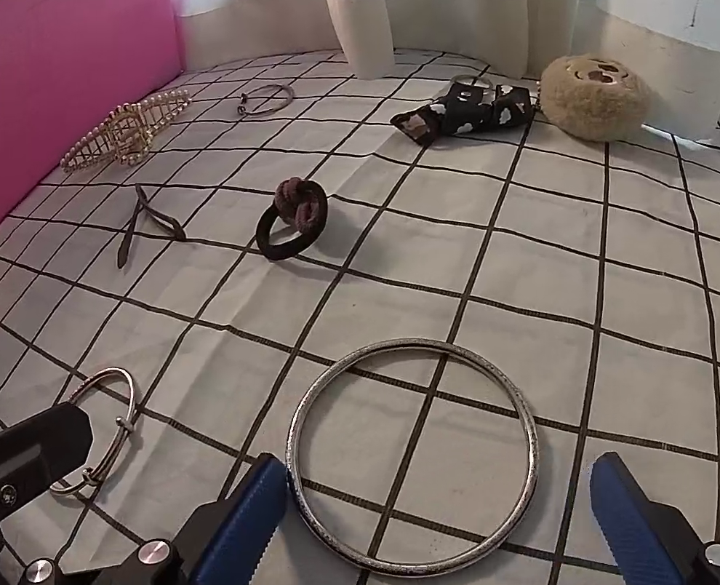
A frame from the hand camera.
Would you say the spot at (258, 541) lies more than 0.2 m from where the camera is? no
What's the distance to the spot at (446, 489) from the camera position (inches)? approximately 4.3 in
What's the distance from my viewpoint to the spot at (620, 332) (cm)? approximately 13.4 cm
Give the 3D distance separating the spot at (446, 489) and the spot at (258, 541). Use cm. approximately 5.1 cm
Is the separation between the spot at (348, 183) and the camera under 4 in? no
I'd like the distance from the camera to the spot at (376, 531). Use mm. approximately 104 mm
